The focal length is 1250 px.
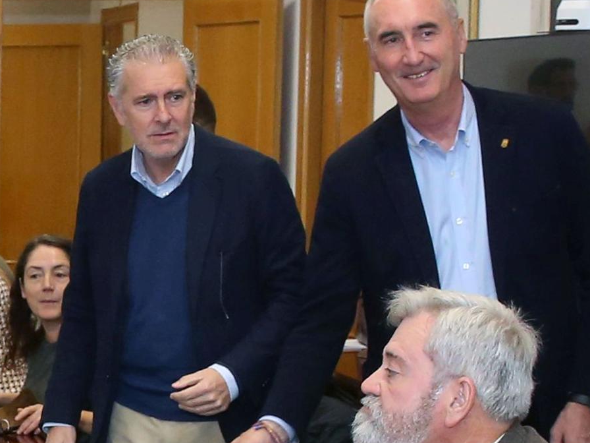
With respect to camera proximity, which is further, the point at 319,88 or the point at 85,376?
the point at 319,88

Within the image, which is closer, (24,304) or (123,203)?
(123,203)

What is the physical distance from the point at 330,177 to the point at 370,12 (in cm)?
34

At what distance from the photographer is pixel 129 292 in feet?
8.80

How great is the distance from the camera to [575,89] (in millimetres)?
3364

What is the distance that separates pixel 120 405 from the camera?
108 inches

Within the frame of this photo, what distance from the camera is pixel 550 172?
7.60 feet

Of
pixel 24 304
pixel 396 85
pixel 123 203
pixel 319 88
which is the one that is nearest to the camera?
pixel 396 85

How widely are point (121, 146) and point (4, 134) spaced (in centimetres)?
80

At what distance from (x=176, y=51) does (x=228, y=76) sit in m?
4.31

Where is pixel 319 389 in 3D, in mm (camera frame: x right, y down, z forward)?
(49, 333, 2488)

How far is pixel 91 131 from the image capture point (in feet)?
29.1

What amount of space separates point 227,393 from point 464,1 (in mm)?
2879

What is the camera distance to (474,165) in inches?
92.6

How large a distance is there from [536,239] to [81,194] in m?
1.09

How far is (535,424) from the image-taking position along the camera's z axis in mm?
2375

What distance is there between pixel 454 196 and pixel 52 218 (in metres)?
6.60

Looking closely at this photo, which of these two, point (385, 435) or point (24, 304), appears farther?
point (24, 304)

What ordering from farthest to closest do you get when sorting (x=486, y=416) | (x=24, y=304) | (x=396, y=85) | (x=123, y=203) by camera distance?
1. (x=24, y=304)
2. (x=123, y=203)
3. (x=396, y=85)
4. (x=486, y=416)

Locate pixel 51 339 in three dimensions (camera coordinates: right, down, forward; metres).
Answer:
(-0.76, 0.37, 3.91)

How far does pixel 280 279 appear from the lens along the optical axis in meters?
2.65

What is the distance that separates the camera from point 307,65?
6440 millimetres

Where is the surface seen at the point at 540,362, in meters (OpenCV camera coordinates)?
(0.47, 0.27, 2.37)
